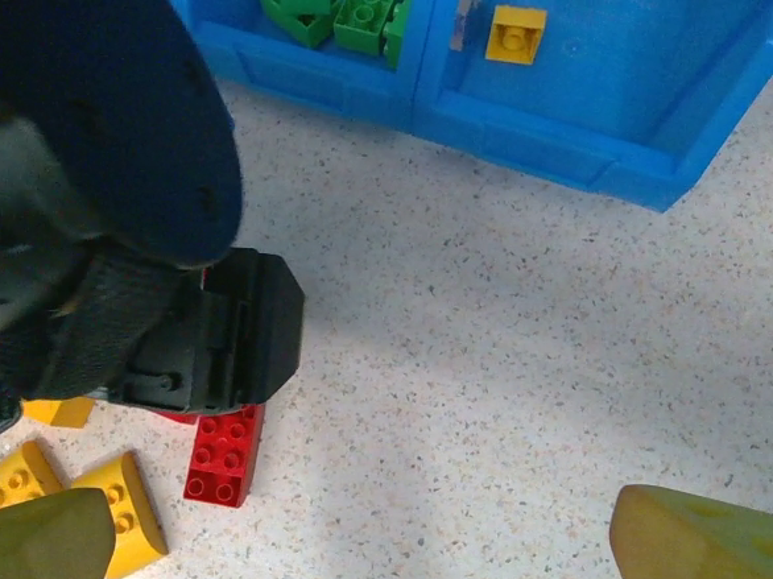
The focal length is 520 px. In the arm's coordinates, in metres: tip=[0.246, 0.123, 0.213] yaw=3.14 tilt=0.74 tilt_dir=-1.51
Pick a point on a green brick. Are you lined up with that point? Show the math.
Green brick: pixel (358, 27)
Going straight down, the gripper lands at: (381, 485)
Offset right in the picture ≈ -0.008 m
Offset up in the picture ≈ 0.289 m
Picture right, in the arm's axes = (cos(yaw), sin(yaw)) = (cos(3.14), sin(3.14)) = (-1.000, 0.002)
Picture up, in the arm's axes = (-sin(yaw), cos(yaw)) = (-0.002, -1.000)
Move = offset right × picture right + offset up × picture up = -0.008 × (-1.000, 0.002) + 0.289 × (-0.002, -1.000) = (0.007, -0.289) m
Target = tip + move = (0.246, 0.123) + (0.007, -0.289) = (0.253, -0.166) m
Length of the move = √(0.007² + (-0.289)²) = 0.289 m
Lined up (within 0.02 m)? 0.289 ≥ 0.02, so no
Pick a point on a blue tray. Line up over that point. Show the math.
Blue tray: pixel (631, 98)
Going straight down, the gripper lands at: (381, 485)
Offset right in the picture ≈ 0.168 m
Offset up in the picture ≈ 0.239 m
Picture right, in the arm's axes = (cos(yaw), sin(yaw)) = (cos(3.14), sin(3.14)) = (-1.000, 0.002)
Picture up, in the arm's axes = (-sin(yaw), cos(yaw)) = (-0.002, -1.000)
Move = offset right × picture right + offset up × picture up = 0.168 × (-1.000, 0.002) + 0.239 × (-0.002, -1.000) = (-0.168, -0.239) m
Target = tip + move = (0.246, 0.123) + (-0.168, -0.239) = (0.078, -0.116) m
Length of the move = √((-0.168)² + (-0.239)²) = 0.292 m
Lined up before moving (within 0.02 m)? 0.292 ≥ 0.02, so no
